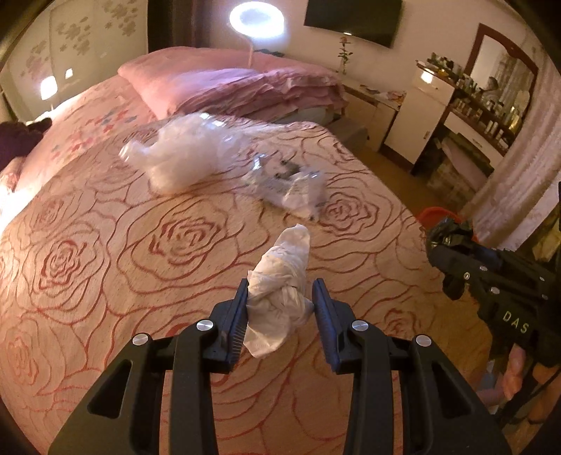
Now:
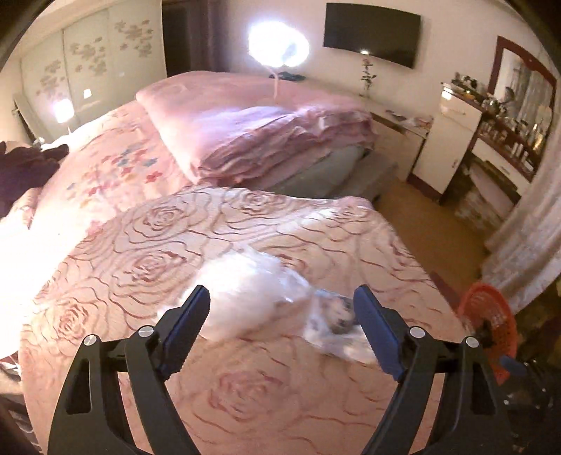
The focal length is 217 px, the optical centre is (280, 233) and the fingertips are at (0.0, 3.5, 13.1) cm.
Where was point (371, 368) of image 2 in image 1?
[312, 225]
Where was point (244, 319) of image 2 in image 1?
[190, 171]
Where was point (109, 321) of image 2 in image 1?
[80, 201]
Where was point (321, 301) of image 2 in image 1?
[260, 161]
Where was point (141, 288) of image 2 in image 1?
[114, 173]
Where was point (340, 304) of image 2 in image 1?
[278, 162]
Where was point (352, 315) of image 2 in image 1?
[289, 167]
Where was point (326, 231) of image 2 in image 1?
[276, 133]
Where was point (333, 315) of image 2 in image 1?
[271, 170]
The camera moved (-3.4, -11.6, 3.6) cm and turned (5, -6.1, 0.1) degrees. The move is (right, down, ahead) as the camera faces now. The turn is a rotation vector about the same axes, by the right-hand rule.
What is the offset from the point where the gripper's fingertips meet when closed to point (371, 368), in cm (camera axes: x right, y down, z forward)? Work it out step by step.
Same point in image 1: (312, 225)
Lens distortion: too large to triangulate
Estimated depth ≈ 16.0 cm
Right of the camera ≈ 8.6 cm
Down from the camera ≈ 12.7 cm
From the fingertips = (right, down, depth) − fingertips = (8.6, 12.7, 16.0) − (0.0, 3.5, 13.1) = (8.6, 9.2, 2.9) cm
Is that point where the fingertips would close? no
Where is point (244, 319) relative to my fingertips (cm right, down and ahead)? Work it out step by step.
Same point in image 1: (190, 171)
Lens distortion: too large to triangulate
Estimated depth ≈ 18.3 cm
Right of the camera ≈ -3.2 cm
Down from the camera ≈ 7.8 cm
From the fingertips = (right, down, depth) − fingertips = (-3.2, 7.8, 18.3) − (0.0, 3.5, 13.1) = (-3.2, 4.3, 5.2) cm
Is that point where the fingertips would close? no
